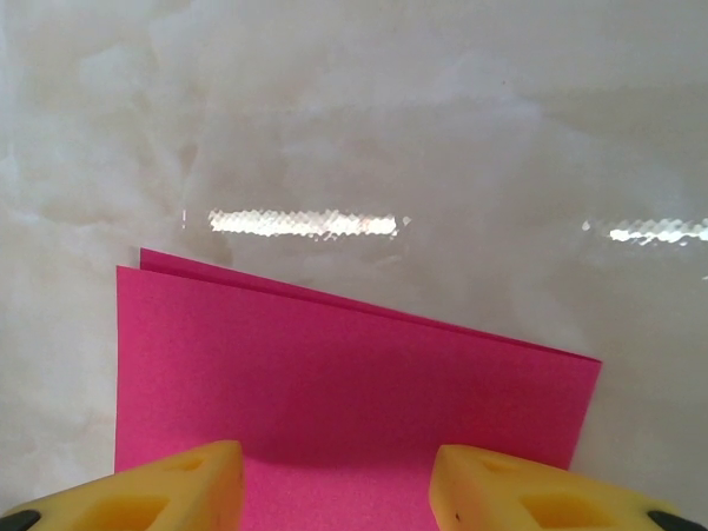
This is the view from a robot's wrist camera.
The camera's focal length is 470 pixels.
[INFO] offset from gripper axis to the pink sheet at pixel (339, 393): left: 0.0 inches and up: 0.5 inches
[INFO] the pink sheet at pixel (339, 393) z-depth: 3.7 inches
